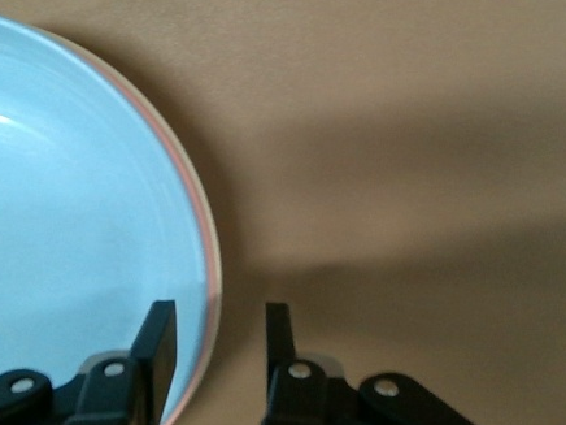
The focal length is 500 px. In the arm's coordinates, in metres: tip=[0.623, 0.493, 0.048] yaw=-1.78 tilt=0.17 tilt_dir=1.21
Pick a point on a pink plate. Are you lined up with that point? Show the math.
Pink plate: at (210, 267)
Spot straight below the gripper: (248, 280)
Error right in the image ~ -0.009 m
Error up in the image ~ 0.014 m
Image right, in the arm's axes = (cos(yaw), sin(yaw)) = (cos(-1.78), sin(-1.78)) = (-0.208, -0.978)
Image up, in the arm's axes = (-sin(yaw), cos(yaw)) = (0.978, -0.208)
Move = error right * image right + error up * image up = -0.009 * (-0.208, -0.978) + 0.014 * (0.978, -0.208) = (0.016, 0.006) m
New position = tip + move = (0.623, 0.493) + (0.016, 0.006) = (0.639, 0.499) m
Distance to move = sqrt(0.016**2 + 0.006**2) = 0.017 m
Lined up (within 0.02 m)? 0.017 < 0.02, so yes
